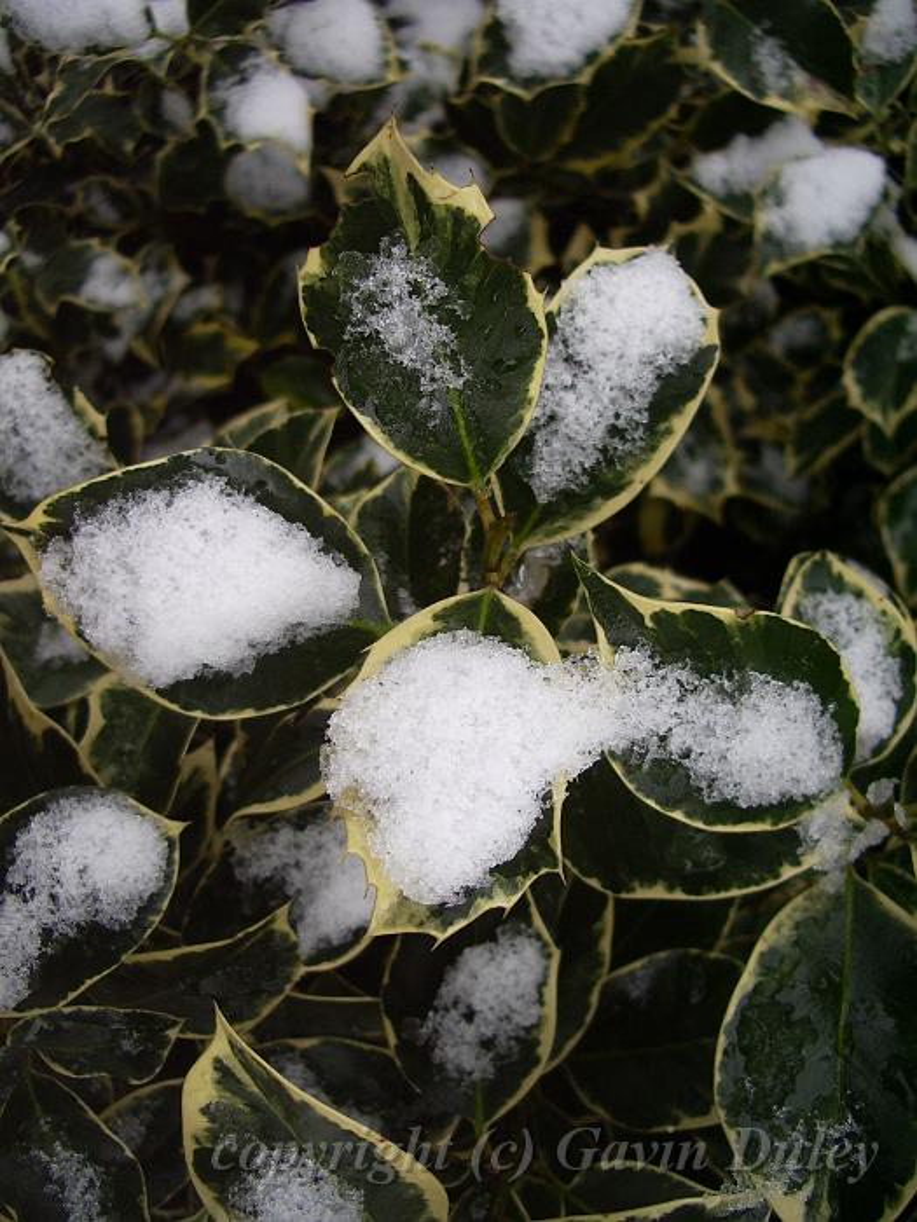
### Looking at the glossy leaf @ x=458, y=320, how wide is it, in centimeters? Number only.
3

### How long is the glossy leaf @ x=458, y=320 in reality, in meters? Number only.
0.05

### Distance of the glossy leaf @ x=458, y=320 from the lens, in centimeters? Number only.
25

